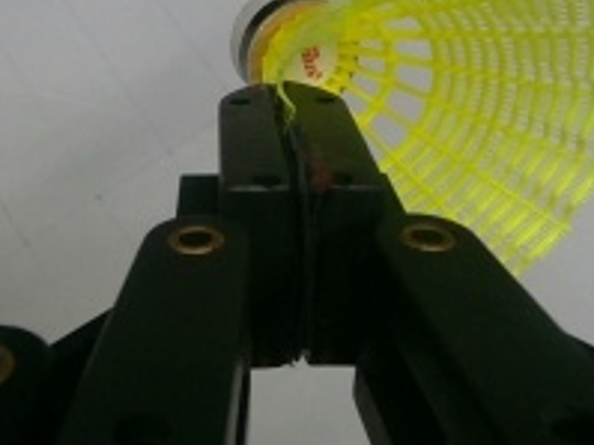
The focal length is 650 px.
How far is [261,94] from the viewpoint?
12.7cm

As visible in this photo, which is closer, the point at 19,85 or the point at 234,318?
the point at 234,318

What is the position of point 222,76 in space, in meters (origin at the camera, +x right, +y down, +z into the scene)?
(-0.028, -0.055, 0.241)

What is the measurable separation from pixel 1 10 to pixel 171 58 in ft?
0.231

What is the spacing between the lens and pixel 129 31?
24.1 cm

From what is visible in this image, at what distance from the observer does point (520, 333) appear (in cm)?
6.7

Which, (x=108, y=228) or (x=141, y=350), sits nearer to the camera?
(x=141, y=350)

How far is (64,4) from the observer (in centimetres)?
24.1

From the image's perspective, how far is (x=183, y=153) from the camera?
0.233m

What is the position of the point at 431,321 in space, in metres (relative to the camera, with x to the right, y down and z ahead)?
(0.013, 0.010, 0.068)

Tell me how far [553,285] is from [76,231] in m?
0.168

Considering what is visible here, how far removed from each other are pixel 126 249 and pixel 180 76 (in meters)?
0.068

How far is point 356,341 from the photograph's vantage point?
0.306ft

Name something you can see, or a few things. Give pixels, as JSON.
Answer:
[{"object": "yellow shuttlecock", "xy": [467, 103]}]

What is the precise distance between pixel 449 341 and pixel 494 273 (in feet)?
0.050

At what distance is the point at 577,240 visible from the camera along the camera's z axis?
0.238 metres

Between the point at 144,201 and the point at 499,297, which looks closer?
the point at 499,297

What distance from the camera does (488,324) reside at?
68 millimetres
